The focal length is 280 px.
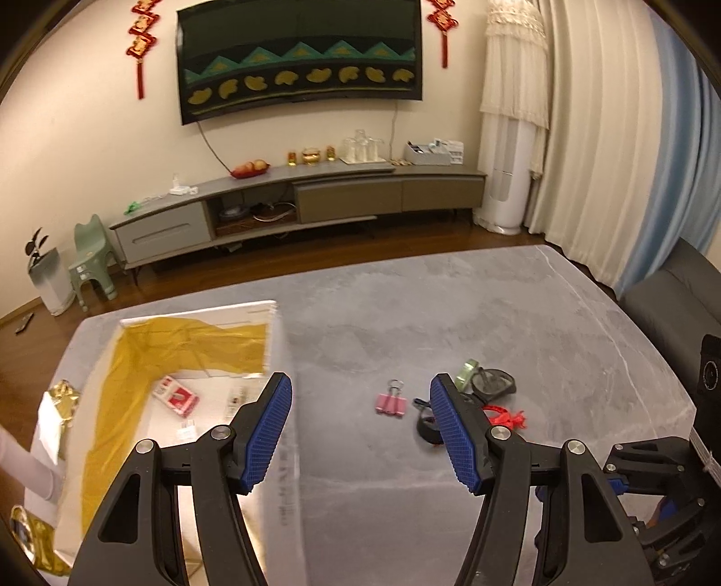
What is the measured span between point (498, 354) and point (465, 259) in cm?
26.9

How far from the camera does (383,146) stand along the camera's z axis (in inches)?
61.92

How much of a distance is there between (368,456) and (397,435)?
0.136 feet

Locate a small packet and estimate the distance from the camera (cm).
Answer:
(177,397), 29.5 cm

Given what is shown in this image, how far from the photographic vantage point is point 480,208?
169.9 cm

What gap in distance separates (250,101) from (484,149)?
1.456 meters

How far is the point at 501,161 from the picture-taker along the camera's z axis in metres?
1.424

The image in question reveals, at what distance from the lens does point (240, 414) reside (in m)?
0.083

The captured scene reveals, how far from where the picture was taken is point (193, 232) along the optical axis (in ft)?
4.123

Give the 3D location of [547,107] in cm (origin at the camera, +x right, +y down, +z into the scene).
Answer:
(117.5, -124.9, 110.0)

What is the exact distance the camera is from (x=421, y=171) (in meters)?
1.429

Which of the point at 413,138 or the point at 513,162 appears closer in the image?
the point at 513,162

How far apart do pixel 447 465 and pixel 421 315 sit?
9.53 inches

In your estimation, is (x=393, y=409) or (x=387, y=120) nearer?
(x=393, y=409)

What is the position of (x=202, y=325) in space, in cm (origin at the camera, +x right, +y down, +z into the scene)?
(-17.9, 2.2, 27.7)

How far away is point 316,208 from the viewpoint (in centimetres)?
137.0

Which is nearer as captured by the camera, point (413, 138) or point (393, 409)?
point (393, 409)

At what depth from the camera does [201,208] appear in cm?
119.0
